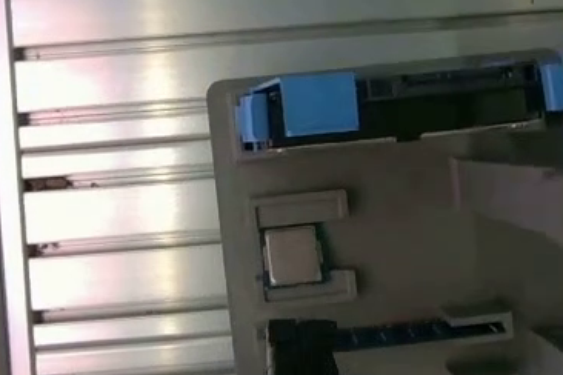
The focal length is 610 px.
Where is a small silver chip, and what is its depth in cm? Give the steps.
Position in the image: (291, 248)
Opposite edges: (289, 228), (296, 283)
Size in the image = √((296 − 289)² + (283 − 228)²) = 55 px
Physical size ≈ 3.1 cm
Distance = focal length × physical size ÷ size in the image = 610 × 3.1 ÷ 55 = 34.4 cm
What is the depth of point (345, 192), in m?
0.354
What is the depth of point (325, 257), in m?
0.361
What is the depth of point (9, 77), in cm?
37.0
